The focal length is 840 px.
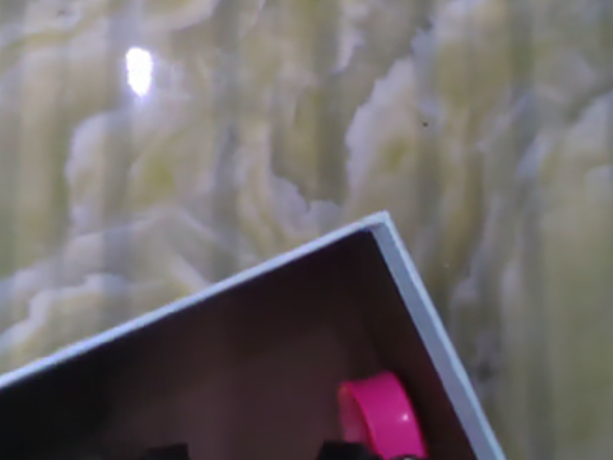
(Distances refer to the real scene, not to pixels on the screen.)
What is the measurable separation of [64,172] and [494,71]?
17.1 centimetres

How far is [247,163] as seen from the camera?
1.028ft

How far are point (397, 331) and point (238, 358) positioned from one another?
0.06m

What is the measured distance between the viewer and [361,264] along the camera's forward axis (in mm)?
290

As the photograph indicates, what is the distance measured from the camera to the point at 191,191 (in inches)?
12.11

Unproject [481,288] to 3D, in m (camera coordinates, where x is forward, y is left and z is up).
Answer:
(0.324, -0.066, -0.022)

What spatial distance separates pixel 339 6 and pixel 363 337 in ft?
0.42

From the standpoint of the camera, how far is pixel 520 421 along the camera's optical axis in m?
0.32

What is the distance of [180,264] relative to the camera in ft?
0.99

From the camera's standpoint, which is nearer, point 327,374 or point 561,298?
point 327,374

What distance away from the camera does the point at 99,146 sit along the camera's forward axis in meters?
0.30

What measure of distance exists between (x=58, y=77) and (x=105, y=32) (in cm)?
2.4

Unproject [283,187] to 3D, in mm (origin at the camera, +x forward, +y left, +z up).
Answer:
(315, 9, 16)

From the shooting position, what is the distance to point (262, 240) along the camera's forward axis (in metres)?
0.31

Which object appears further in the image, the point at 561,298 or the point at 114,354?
the point at 561,298

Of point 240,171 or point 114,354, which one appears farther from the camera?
point 240,171

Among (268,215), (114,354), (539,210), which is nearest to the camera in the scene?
(114,354)

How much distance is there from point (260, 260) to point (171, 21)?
9.6cm

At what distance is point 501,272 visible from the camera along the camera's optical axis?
1.073ft

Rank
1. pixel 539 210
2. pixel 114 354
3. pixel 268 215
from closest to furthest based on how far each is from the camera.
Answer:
pixel 114 354
pixel 268 215
pixel 539 210

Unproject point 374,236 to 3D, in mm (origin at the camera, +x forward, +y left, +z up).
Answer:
(258, -21, -2)

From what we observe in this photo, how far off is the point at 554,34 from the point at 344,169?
0.346 feet

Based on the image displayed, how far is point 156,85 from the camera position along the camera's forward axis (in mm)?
311
